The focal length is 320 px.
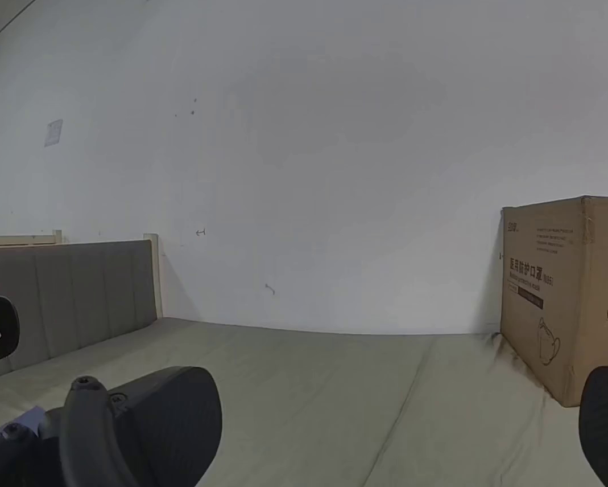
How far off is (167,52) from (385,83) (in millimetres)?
1183

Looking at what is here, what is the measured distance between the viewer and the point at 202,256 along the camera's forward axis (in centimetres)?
143.2

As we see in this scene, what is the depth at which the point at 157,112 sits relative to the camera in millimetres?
1486

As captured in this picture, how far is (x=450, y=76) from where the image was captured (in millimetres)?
1086

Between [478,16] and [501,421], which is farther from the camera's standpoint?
[478,16]

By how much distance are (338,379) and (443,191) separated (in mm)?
775

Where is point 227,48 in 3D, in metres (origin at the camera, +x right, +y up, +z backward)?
(-0.421, 0.904, -1.365)

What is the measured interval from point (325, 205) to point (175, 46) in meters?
1.20

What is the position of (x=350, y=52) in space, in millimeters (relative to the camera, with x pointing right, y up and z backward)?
(156, 801, -1201)

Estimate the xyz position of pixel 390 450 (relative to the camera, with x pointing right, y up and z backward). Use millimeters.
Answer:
(135, -393, -517)

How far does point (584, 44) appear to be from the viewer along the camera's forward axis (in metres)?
0.86

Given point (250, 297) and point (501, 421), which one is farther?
point (250, 297)

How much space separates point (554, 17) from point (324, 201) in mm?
1377

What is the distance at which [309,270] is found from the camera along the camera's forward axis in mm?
1292

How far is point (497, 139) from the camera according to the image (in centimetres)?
104.8

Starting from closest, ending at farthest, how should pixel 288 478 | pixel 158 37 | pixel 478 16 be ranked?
pixel 288 478
pixel 478 16
pixel 158 37

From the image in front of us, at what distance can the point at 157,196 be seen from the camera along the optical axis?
58.80 inches

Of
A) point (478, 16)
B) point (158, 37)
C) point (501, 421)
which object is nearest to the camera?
point (501, 421)

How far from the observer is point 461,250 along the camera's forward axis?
1121mm

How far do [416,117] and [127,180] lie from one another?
56.77 inches

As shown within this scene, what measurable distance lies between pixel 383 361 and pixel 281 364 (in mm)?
315

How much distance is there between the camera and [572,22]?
872 mm

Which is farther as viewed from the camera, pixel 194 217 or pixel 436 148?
pixel 194 217
